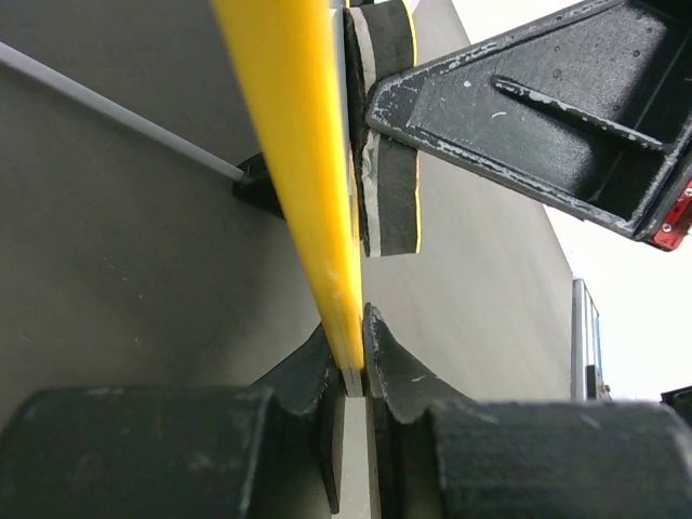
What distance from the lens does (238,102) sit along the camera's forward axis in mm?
181

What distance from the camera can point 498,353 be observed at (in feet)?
1.082

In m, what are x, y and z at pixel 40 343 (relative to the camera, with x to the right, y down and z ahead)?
(-0.075, 0.020, 0.100)

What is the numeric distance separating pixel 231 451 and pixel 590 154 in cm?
13.1

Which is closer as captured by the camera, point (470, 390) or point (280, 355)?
point (280, 355)

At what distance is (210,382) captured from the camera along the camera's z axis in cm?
13.3

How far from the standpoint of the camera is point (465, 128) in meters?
0.123

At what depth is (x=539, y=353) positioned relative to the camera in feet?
1.359

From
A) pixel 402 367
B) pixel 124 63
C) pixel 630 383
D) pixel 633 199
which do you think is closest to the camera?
pixel 402 367

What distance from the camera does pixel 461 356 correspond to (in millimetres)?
276

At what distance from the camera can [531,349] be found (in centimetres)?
39.9

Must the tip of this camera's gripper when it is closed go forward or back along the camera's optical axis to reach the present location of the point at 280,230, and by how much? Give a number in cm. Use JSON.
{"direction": "forward", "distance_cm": 3.0}

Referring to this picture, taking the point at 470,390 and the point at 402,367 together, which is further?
the point at 470,390

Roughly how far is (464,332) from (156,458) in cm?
27.9

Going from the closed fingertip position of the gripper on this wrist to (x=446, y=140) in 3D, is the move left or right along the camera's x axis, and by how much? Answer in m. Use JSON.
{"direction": "right", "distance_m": 0.027}

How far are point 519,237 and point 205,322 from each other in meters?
0.427

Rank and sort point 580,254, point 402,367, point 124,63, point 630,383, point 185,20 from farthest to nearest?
point 630,383
point 580,254
point 185,20
point 124,63
point 402,367

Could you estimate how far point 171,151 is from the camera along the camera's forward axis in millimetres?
147

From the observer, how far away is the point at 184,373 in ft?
0.416

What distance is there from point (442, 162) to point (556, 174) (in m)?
0.239

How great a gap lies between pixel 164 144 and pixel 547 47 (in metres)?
0.125

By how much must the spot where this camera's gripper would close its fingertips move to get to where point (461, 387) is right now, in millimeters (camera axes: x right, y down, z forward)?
(68, 61, 114)

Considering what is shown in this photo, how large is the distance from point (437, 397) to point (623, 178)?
0.304 ft

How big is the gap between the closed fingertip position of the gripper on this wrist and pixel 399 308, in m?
0.088

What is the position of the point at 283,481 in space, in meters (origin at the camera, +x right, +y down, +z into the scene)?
(-0.008, 0.025, 0.048)

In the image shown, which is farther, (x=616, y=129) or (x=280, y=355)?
(x=280, y=355)

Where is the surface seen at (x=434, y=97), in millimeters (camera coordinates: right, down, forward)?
(24, -46, 120)
